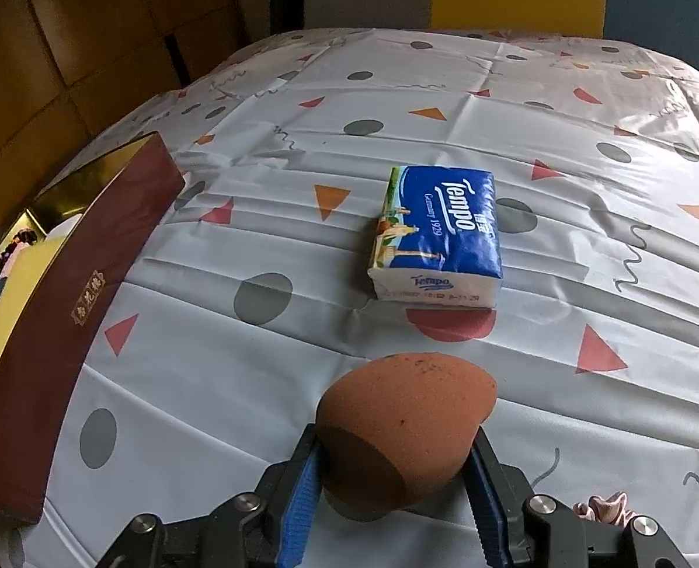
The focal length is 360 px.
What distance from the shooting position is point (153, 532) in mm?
60

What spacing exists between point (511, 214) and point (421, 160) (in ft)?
0.242

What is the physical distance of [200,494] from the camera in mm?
114

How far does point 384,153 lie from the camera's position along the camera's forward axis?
0.235 metres

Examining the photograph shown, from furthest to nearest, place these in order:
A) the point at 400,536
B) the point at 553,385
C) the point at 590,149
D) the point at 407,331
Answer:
the point at 590,149
the point at 407,331
the point at 553,385
the point at 400,536

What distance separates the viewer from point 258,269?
0.598ft

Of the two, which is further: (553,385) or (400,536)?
(553,385)

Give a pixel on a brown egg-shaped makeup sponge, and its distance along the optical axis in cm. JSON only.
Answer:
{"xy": [402, 429], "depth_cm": 8.8}

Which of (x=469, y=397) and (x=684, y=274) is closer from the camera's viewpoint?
(x=469, y=397)

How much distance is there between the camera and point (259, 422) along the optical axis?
0.426ft

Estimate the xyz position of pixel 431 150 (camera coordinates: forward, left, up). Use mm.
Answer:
(230, -53, 93)

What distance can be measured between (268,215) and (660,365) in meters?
0.221

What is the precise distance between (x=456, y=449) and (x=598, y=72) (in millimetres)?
484

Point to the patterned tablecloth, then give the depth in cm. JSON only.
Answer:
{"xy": [629, 226], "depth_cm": 16.3}

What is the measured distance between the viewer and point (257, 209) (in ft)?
0.712

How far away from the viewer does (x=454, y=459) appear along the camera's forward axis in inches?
3.47

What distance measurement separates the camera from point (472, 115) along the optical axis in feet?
0.865

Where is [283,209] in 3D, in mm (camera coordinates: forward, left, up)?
(212, 40, 46)

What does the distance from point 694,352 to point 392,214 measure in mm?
161

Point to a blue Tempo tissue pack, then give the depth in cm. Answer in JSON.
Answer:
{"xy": [439, 234], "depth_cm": 14.3}
